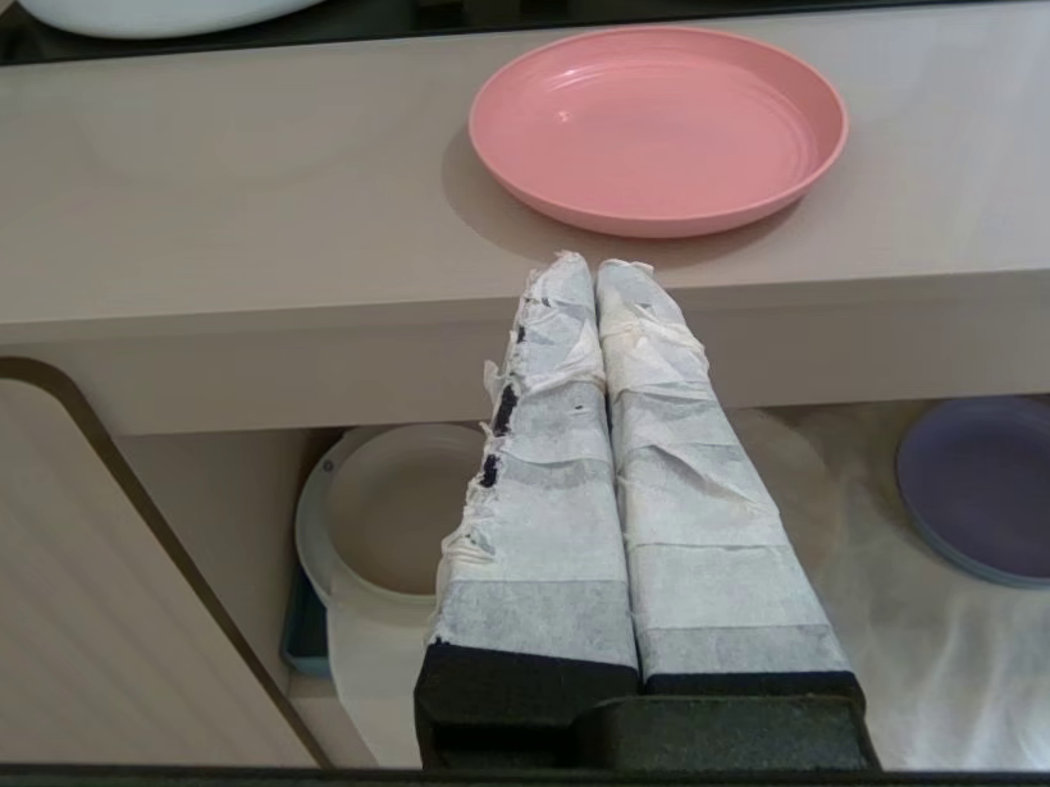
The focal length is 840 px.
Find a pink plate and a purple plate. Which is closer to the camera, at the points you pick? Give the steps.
Pink plate: pixel (656, 128), depth ~ 47.9 cm
Purple plate: pixel (1018, 488), depth ~ 76.1 cm
Depths: 47.9 < 76.1
Closer to the camera: pink plate
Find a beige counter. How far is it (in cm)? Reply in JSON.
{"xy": [87, 201], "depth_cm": 47.3}
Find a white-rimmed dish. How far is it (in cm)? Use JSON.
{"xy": [388, 509], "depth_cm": 80.6}
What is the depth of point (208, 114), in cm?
53.1
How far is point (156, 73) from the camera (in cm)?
57.5
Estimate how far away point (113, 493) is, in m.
0.491
